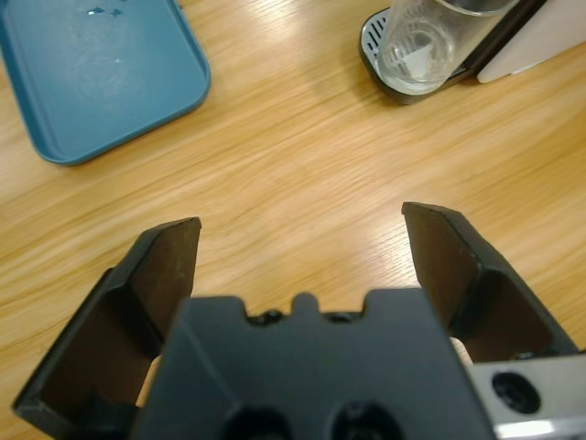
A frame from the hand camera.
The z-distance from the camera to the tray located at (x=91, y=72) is 24.8 centimetres.
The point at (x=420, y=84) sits 21.9 centimetres from the camera.
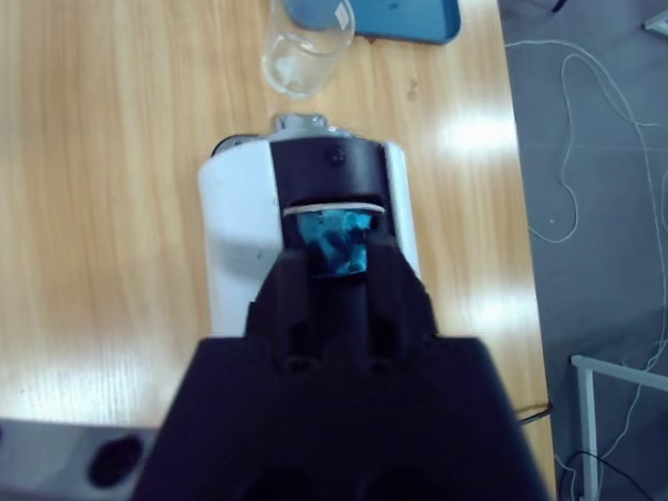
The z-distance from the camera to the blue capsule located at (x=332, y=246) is 11.5 centimetres.
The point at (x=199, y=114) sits 32.1 centimetres from the camera.
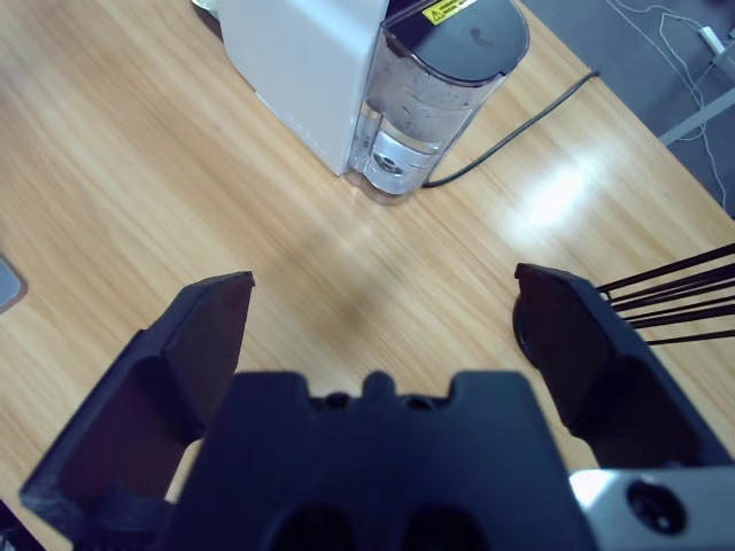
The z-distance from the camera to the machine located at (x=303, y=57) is 26.3 centimetres.
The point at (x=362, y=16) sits 20.3 centimetres from the camera.
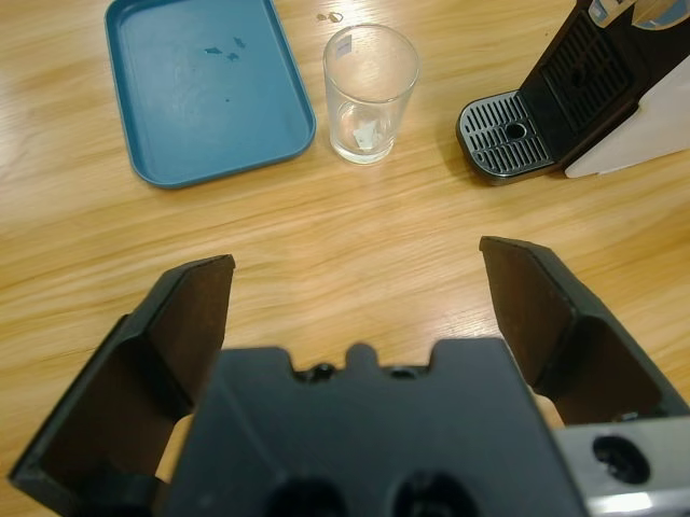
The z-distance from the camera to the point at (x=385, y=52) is 25.5 centimetres.
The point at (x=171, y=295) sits 8.3 centimetres from the camera.
